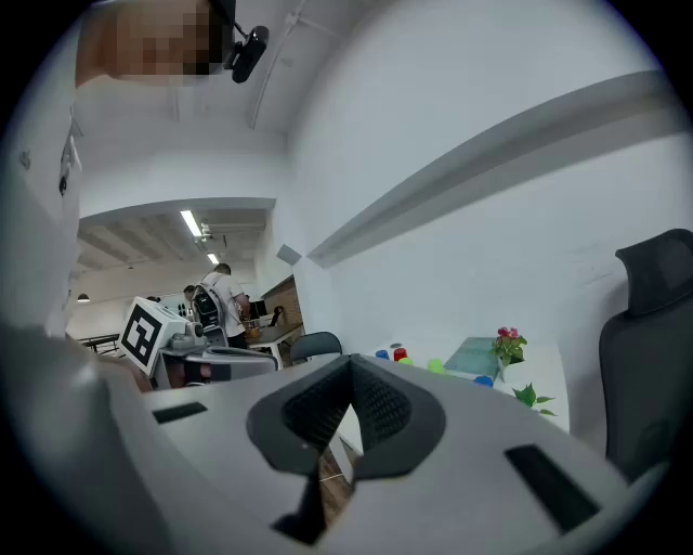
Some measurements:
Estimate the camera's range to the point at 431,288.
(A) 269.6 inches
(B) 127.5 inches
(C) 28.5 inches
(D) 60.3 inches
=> (C) 28.5 inches
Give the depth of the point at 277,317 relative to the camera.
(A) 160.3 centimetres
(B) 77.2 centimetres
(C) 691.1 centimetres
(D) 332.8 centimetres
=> (D) 332.8 centimetres
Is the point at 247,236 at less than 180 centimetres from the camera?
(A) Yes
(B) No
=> (B) No
